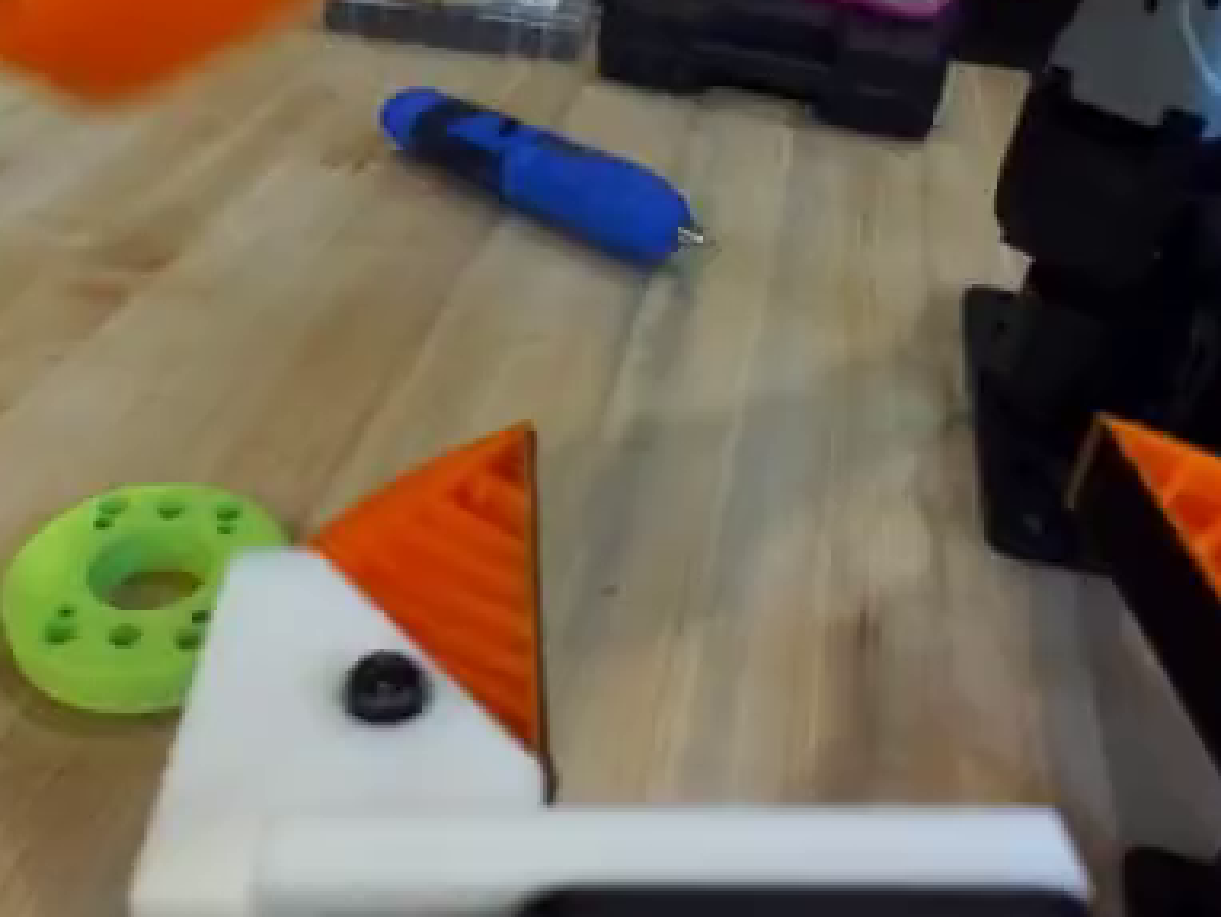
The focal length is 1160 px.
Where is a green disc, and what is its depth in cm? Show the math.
Pixel: (113, 583)
Endpoints: (54, 698), (190, 486)
Apparent span = sqrt((190 - 54)**2 + (698 - 486)**2) = 252 px
True span ~ 8.4 cm
Distance = focal length * true span / apparent span = 1160 * 8.4 / 252 = 38.7 cm
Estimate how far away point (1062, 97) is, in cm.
42.1
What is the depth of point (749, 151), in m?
0.732
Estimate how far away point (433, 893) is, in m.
0.104
